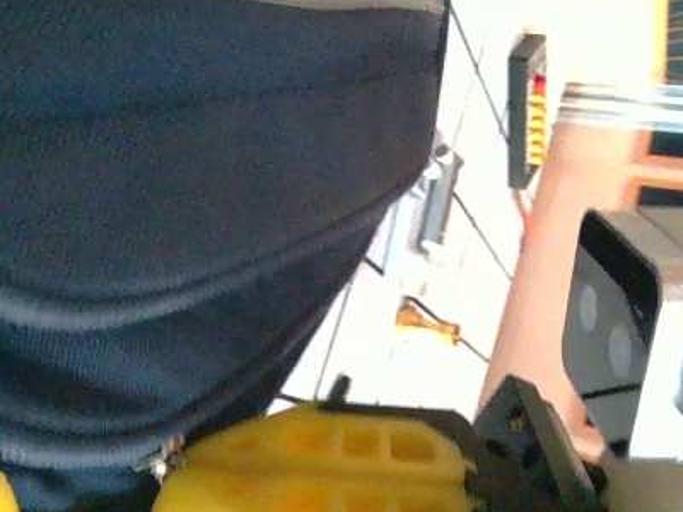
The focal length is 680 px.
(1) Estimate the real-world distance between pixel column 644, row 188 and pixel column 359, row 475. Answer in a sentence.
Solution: Measured in 3D, the distance from pixel column 644, row 188 to pixel column 359, row 475 is 80.2 cm.
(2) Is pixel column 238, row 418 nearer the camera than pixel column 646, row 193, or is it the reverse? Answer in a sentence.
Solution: Weighing pixel column 238, row 418 against pixel column 646, row 193 for camera distance, the nearer is pixel column 238, row 418.
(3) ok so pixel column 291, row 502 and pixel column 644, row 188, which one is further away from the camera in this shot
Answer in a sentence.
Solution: For pixel column 291, row 502 versus pixel column 644, row 188, the deeper object is pixel column 644, row 188.
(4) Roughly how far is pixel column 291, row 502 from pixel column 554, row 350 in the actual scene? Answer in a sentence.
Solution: The vector from pixel column 291, row 502 to pixel column 554, row 350 has a length of 72.0 cm.
